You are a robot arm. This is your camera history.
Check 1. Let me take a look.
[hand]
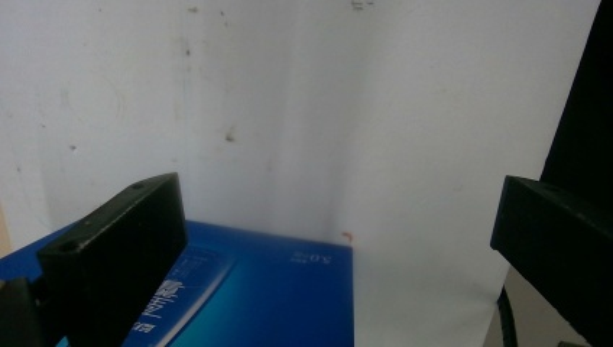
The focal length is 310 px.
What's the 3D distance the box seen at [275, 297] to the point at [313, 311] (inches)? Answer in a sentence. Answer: They're about 1.1 inches apart.
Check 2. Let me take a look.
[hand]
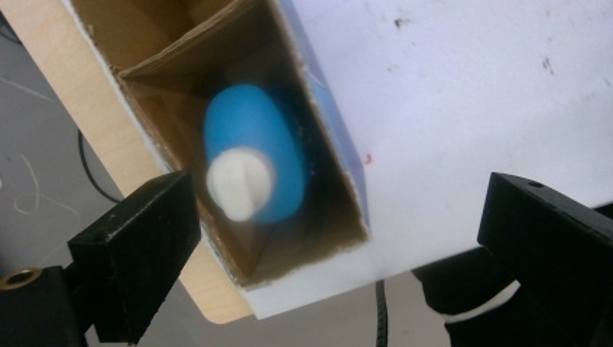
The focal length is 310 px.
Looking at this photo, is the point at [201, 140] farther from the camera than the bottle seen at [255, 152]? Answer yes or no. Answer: yes
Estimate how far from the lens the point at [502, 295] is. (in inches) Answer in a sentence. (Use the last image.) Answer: It's 17.3 inches away.
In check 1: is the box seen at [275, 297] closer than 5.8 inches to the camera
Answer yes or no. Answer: no
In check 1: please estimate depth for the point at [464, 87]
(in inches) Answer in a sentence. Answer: It's about 9.3 inches away.
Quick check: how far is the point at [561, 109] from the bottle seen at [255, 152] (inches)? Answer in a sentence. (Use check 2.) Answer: That's roughly 12.4 inches.
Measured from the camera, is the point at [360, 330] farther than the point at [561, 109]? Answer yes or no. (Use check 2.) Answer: yes
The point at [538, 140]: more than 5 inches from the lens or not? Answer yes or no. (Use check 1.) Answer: yes
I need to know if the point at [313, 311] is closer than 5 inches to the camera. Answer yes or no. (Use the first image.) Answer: no
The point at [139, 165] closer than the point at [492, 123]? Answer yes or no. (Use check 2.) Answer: no
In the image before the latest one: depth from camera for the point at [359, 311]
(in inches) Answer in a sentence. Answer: That's 12.2 inches.
